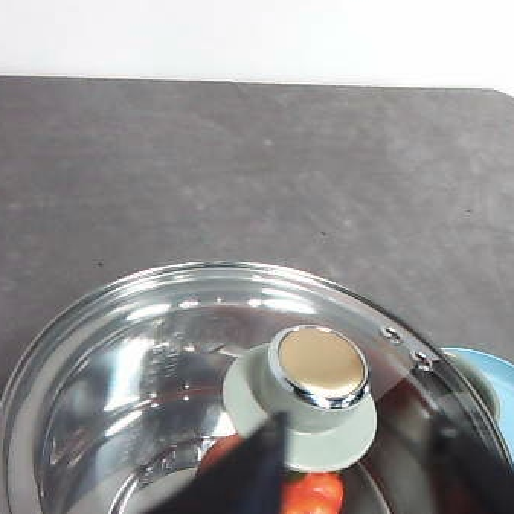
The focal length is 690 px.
Prompt: Looking at the image, is the lid near (176, 357) situated on the gripper's left or right?
Response: The lid near (176, 357)? left.

Prompt: how far ahead along the gripper direction is the lid near (176, 357)
Response: Roughly 23.6 centimeters ahead of the tips.

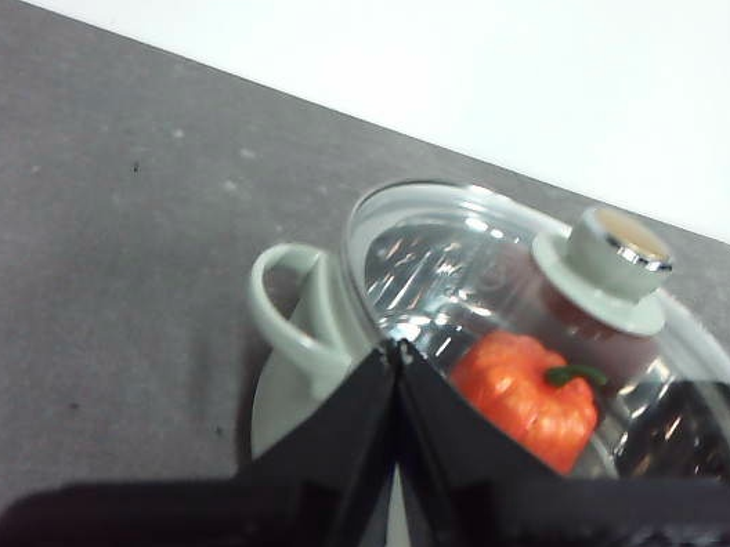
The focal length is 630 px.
Prompt: Looking at the image, is the lid near (603, 315) situated on the gripper's left or right?
Response: The lid near (603, 315)? right.

Prompt: how far ahead along the gripper direction is the lid near (603, 315)
Response: Roughly 12.5 centimeters ahead of the tips.

